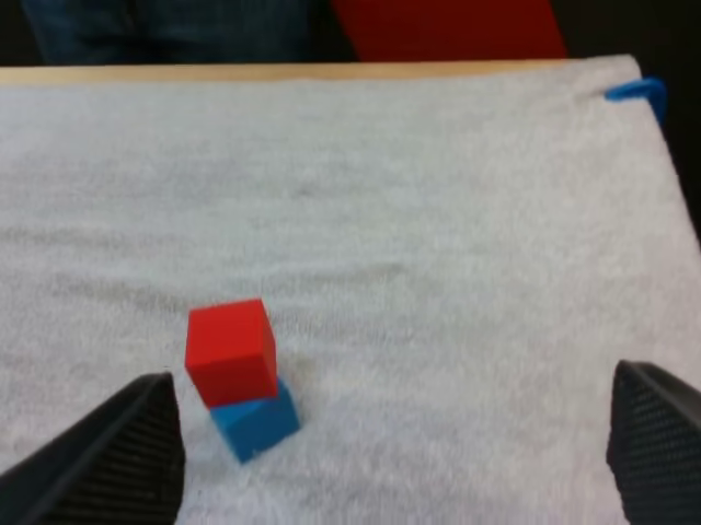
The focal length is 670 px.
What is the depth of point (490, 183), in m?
0.523
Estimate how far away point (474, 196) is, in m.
0.513
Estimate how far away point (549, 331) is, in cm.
40.9
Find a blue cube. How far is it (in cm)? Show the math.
Pixel: (252, 426)
Edges: (225, 437), (292, 403)
Apparent span = √((292 - 225)² + (437 - 403)²) = 75 px
Physical span ≈ 3.9 cm
Distance from the camera = focal length · physical span / apparent span = 670 · 3.9 / 75 = 34.8 cm
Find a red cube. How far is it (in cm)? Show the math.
Pixel: (230, 354)
Edges: (221, 305), (238, 401)
Apparent span = √((238 - 221)² + (401 - 305)²) = 97 px
Physical span ≈ 5.0 cm
Distance from the camera = focal length · physical span / apparent span = 670 · 5.0 / 97 = 34.5 cm
